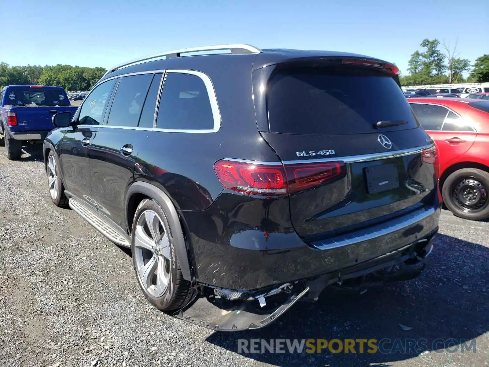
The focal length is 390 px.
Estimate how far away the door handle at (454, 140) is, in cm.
535.9
